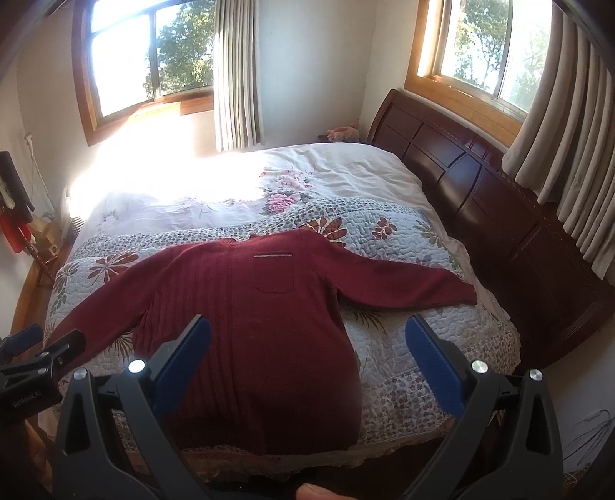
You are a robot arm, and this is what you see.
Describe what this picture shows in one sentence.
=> A dark red long-sleeved garment is spread out on a bed with a floral quilt in a sunlit bedroom, with black and blue gripper parts in the foreground.
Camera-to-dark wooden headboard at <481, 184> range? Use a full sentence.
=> By my estimate, the dark wooden headboard at <481, 184> is 808mm from the camera.
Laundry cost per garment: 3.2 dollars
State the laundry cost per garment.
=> 3.2 dollars
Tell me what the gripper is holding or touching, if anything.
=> The gripper does not appear to be holding anything.
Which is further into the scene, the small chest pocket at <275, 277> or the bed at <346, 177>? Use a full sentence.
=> Between the small chest pocket at <275, 277> and the bed at <346, 177>, the greater distance from the camera belongs to the bed.
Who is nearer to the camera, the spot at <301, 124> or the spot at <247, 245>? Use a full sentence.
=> Looking at the spot at <301, 124> and the spot at <247, 245>, the camera sits closer to the spot at <247, 245>.
